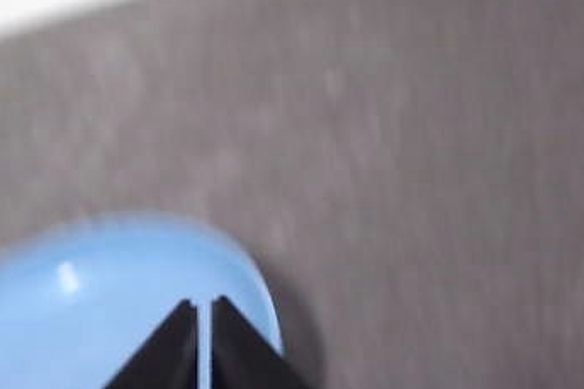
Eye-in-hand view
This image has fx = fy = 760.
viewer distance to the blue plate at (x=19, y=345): 36.9 cm
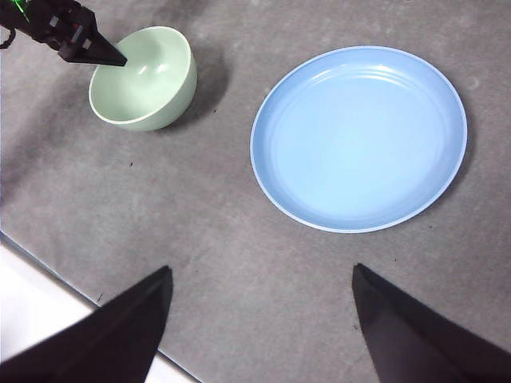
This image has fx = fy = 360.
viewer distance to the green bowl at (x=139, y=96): 47.1 cm
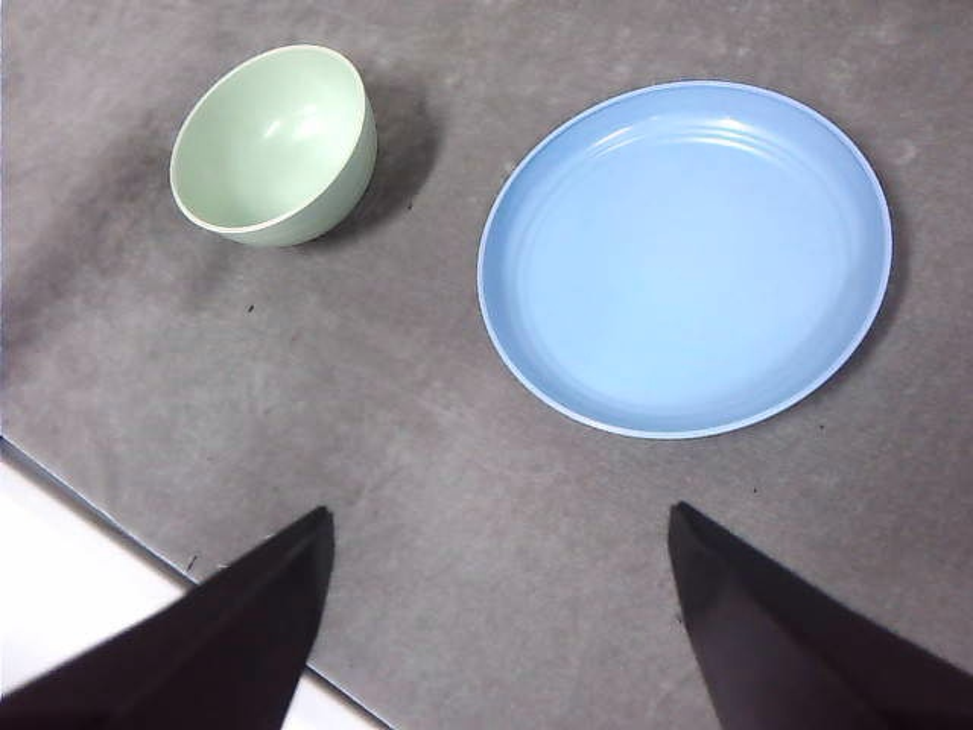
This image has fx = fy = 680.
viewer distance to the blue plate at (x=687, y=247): 36.5 cm
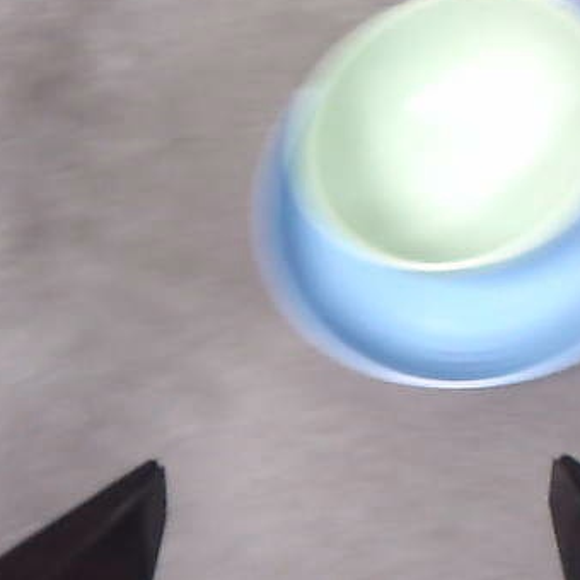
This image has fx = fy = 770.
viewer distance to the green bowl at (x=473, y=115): 38.8 cm
